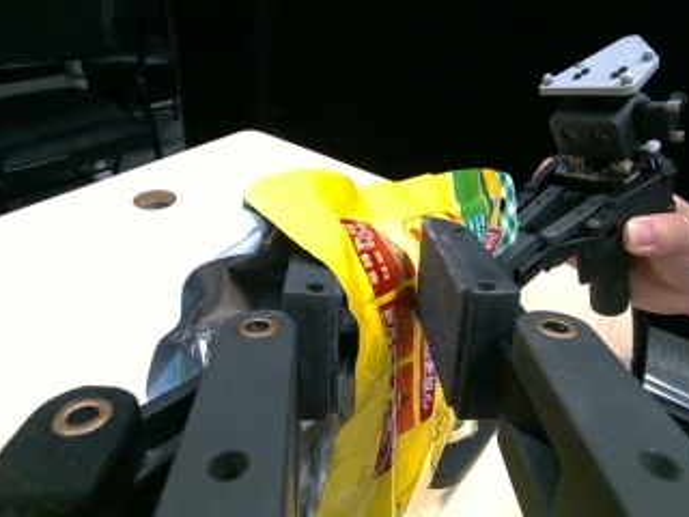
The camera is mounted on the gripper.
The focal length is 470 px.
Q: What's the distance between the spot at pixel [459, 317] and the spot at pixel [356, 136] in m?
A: roughly 1.308 metres
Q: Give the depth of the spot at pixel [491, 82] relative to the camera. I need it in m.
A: roughly 1.040 metres
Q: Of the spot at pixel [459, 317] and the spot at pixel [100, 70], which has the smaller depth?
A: the spot at pixel [459, 317]
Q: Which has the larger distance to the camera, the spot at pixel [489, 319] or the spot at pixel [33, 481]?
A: the spot at pixel [489, 319]
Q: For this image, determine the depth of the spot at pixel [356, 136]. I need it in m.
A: roughly 1.339 metres
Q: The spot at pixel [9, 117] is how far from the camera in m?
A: roughly 1.186 metres
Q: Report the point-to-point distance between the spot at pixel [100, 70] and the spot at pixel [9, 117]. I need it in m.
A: roughly 0.502 metres
